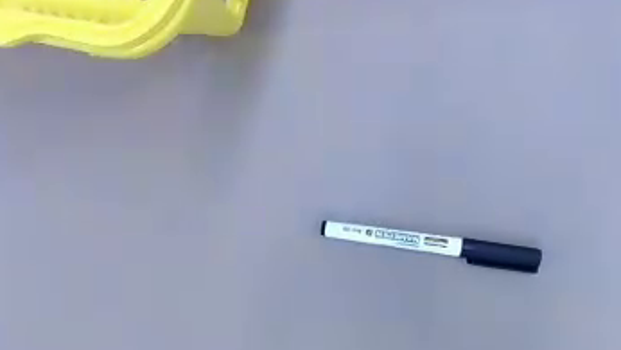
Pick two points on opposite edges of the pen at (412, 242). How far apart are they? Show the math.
Actual span ~ 13.7 cm
Edge pixels: (323, 229), (539, 261)
Apparent span = sqrt((539 - 323)**2 + (261 - 229)**2) = 218 px
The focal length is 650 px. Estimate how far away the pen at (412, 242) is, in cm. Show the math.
Depth = focal length * actual span / apparent span = 650 * 13.7 / 218 = 40.8 cm
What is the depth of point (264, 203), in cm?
41.8
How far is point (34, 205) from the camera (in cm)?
45.8
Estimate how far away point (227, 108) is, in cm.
41.8
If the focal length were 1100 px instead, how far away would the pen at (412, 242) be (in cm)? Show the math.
Depth = focal length * actual span / apparent span = 1100 * 13.7 / 218 = 69.1 cm
